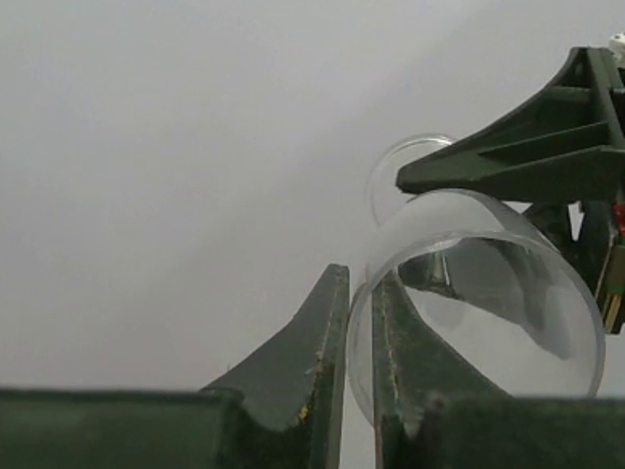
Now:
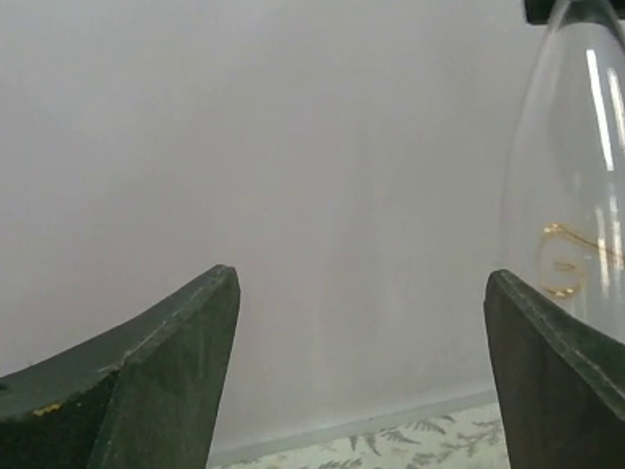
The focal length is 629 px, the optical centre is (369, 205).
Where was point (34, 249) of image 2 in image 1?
[24, 365]
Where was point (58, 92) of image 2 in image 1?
[82, 213]
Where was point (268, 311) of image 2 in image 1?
hidden
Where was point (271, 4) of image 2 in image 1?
[294, 150]
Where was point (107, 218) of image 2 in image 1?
[105, 338]
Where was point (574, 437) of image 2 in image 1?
on the gripper
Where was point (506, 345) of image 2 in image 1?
on the gripper
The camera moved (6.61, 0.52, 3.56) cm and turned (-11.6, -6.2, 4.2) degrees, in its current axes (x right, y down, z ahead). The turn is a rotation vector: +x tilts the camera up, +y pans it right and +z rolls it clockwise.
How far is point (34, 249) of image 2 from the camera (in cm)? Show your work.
Match in image 1: (24, 365)
Lens distortion: small
Without the rotation = (24, 365) rotated by (11.6, 6.2, -4.2) degrees = (124, 250)
Disparity in x = 124 - 34 = 90 px
Pixels from centre = 124 - 369 = -245 px
Depth = (focal length * move right - pixels from centre * move ahead) / disparity = (629 * 6.61 - (-245) * 3.56) / 90 = (4157.69 - (-872.2)) / 90 = 5029.89 / 90 = 55.9 cm
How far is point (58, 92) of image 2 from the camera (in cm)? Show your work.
Match in image 1: (82, 213)
Lens distortion: small
Without the rotation = (82, 213) rotated by (11.6, 6.2, -4.2) degrees = (154, 105)
Disparity in x = 154 - 58 = 96 px
Pixels from centre = 154 - 369 = -215 px
Depth = (focal length * move right - pixels from centre * move ahead) / disparity = (629 * 6.61 - (-215) * 3.56) / 96 = (4157.69 - (-765.4)) / 96 = 4923.09 / 96 = 51.3 cm
